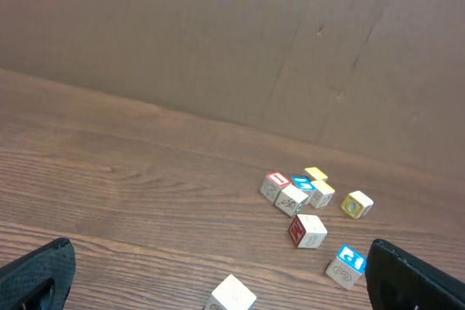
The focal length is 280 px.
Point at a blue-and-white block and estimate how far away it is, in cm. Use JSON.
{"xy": [348, 263], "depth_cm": 30.3}
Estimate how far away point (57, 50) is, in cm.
55.5
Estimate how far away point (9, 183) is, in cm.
30.9
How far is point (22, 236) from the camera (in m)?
0.260
